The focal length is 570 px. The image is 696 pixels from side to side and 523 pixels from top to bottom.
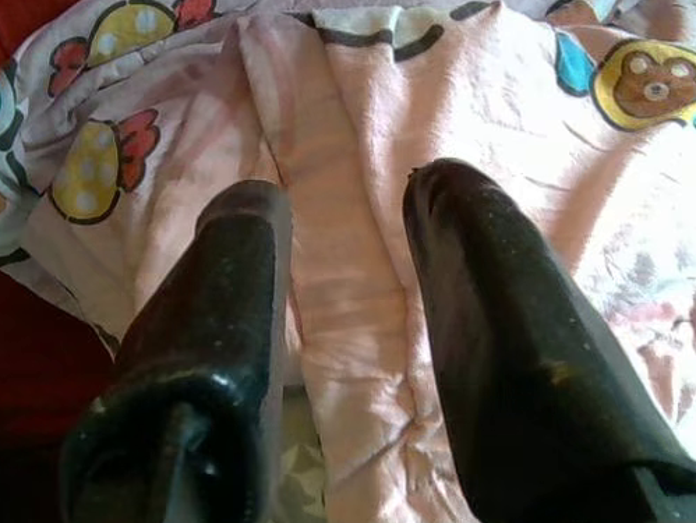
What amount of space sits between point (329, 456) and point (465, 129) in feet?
0.577

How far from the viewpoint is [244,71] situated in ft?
1.075

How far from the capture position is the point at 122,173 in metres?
0.333

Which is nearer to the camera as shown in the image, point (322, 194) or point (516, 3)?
point (322, 194)

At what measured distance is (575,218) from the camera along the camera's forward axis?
28.7cm

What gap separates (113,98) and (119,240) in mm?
106

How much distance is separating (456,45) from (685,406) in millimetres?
220

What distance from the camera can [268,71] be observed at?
314 millimetres

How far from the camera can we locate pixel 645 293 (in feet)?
0.954

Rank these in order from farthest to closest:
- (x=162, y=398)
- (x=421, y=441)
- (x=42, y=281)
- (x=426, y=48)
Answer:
(x=42, y=281), (x=426, y=48), (x=421, y=441), (x=162, y=398)

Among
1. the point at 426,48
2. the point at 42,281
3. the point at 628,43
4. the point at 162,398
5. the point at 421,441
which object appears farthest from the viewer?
the point at 42,281

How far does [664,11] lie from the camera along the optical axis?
44.9cm

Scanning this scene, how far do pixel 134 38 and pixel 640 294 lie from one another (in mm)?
352

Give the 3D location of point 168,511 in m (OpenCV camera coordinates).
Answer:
(-0.020, 0.028, 0.062)

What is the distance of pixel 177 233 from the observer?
0.982 feet

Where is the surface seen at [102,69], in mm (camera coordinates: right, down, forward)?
(-166, -130, 375)

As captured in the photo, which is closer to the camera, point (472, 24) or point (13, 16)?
point (472, 24)

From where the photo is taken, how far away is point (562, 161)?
305mm

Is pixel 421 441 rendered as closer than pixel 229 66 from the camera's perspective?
Yes

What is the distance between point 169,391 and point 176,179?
0.858 ft

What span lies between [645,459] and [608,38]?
13.95 inches

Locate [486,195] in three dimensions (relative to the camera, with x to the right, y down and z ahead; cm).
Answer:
(1.9, -0.9, 7.9)

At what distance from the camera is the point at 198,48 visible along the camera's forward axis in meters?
0.364
